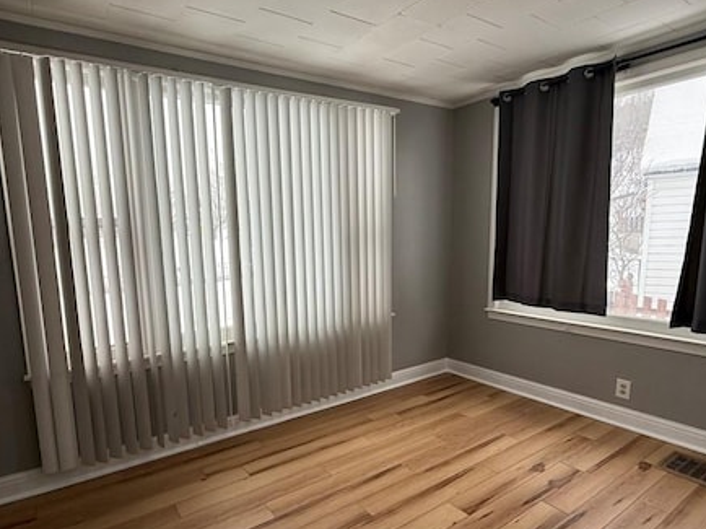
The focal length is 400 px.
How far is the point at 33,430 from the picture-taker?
73.7 inches

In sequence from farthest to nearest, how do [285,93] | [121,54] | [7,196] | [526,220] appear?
1. [526,220]
2. [285,93]
3. [121,54]
4. [7,196]

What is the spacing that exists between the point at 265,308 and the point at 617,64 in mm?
2653

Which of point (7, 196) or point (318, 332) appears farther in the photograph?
point (318, 332)

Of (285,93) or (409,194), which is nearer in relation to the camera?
(285,93)

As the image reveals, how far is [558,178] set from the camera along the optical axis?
2986 mm

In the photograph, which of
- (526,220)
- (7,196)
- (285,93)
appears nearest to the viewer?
(7,196)

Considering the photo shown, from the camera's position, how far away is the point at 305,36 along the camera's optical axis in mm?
2326

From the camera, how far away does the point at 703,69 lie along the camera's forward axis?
2544 millimetres

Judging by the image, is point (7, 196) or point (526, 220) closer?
point (7, 196)

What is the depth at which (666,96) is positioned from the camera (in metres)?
2.68

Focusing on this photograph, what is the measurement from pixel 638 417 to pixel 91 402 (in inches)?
131

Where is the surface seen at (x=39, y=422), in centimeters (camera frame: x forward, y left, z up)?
(183, 161, -81)

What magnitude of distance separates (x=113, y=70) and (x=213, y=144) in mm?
610

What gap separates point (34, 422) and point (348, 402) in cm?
207

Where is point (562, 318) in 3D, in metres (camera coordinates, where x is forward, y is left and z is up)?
(3.12, -1.50, -0.41)

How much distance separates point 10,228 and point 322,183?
5.99 feet

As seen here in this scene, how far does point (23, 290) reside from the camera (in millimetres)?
1805

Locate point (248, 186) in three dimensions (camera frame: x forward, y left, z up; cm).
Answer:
(249, 68, 48)

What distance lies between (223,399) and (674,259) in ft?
9.41

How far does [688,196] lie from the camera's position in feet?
8.44

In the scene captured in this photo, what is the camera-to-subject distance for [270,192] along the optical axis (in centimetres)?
259

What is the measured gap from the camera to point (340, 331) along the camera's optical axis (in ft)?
9.91
